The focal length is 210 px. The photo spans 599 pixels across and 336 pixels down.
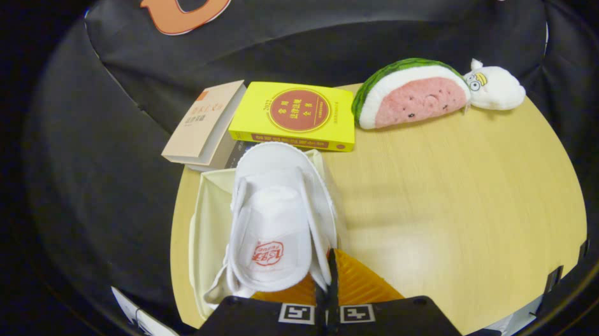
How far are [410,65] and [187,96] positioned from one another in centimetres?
75.3

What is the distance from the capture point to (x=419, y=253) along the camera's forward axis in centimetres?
28.0

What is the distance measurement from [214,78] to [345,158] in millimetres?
555

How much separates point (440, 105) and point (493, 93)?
18.2 cm

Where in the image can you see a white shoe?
[278,221]

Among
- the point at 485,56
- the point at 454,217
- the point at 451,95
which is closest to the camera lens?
the point at 454,217

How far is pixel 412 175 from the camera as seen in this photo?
0.36 metres

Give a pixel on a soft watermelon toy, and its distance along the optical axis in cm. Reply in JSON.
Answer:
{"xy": [412, 94], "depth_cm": 34.0}

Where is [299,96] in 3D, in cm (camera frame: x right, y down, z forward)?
(-0.5, -19.0, 45.1)

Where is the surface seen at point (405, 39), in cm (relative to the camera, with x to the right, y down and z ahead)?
(32.5, -48.1, 46.8)

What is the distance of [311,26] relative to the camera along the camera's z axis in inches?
18.26

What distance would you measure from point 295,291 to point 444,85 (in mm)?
477

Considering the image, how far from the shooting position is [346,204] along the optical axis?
0.38 meters

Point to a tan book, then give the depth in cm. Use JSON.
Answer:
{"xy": [202, 122], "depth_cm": 45.7}

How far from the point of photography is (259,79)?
63.4 centimetres

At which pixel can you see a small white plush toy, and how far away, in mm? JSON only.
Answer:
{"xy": [495, 87], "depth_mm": 287}

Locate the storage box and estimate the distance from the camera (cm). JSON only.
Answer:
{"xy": [208, 227], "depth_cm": 27.4}

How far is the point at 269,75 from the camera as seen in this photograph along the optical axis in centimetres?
62.0

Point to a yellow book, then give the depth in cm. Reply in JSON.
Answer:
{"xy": [294, 115], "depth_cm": 42.3}

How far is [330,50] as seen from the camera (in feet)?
1.76

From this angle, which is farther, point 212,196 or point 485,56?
point 485,56

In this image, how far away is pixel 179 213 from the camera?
1.675 ft
